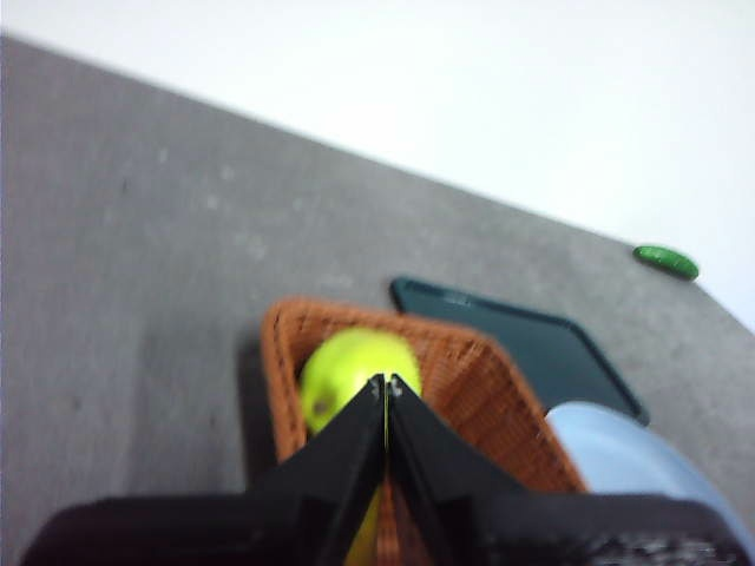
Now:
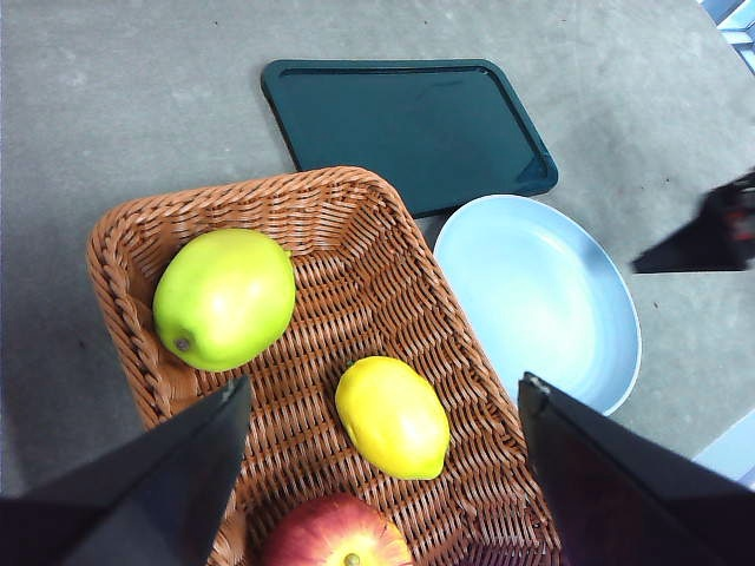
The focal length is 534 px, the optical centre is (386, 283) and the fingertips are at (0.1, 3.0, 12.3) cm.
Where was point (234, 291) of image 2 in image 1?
[374, 365]
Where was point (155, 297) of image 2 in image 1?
[304, 366]
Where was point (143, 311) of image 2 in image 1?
[293, 375]
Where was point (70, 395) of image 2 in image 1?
[191, 457]
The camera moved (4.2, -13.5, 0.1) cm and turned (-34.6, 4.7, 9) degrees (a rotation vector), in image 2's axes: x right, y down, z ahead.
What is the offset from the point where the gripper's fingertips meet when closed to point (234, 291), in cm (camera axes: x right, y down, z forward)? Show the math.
In image 1: (374, 365)
Lens distortion: small
Corrected for the turn = (374, 365) rotated by (34.6, -4.7, -9) degrees = (312, 30)
Disparity in y = 30 - 291 = -261 px
Pixels from centre = 30 - 283 = -253 px
Depth = (focal length * move down - pixels from centre * move ahead) / disparity = (534 * (-13.5) - (-253) * 0.1) / (-261) = (-7209 - (-25.3)) / (-261) = -7183.7 / (-261) = 27.5 cm
Right of the camera = (x - centre x) * depth / focal length = (234 - 386) * 27.5 / 534 = -7.8 cm
Down from the camera = (y - centre y) * depth / focal length = (291 - 283) * 27.5 / 534 = 0.4 cm
Offset = (right, down, depth) - fingertips = (-7.8, 0.4, 27.5) - (0.1, 3.0, 12.3) = (-7.9, -2.6, 15.2) cm
Would the fingertips close on that exact spot? no
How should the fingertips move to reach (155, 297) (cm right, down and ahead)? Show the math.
In image 1: (304, 366)
Lens distortion: small
Corrected for the turn = (304, 366) rotated by (34.6, -4.7, -9) degrees = (236, 43)
Disparity in y = 43 - 297 = -254 px
Pixels from centre = 43 - 283 = -240 px
Depth = (focal length * move down - pixels from centre * move ahead) / disparity = (534 * (-13.5) - (-240) * 0.1) / (-254) = (-7209 - (-24)) / (-254) = -7185 / (-254) = 28.3 cm
Right of the camera = (x - centre x) * depth / focal length = (155 - 386) * 28.3 / 534 = -12.2 cm
Down from the camera = (y - centre y) * depth / focal length = (297 - 283) * 28.3 / 534 = 0.7 cm
Offset = (right, down, depth) - fingertips = (-12.2, 0.7, 28.3) - (0.1, 3.0, 12.3) = (-12.3, -2.3, 16.0) cm
Would the fingertips close on that exact spot? no
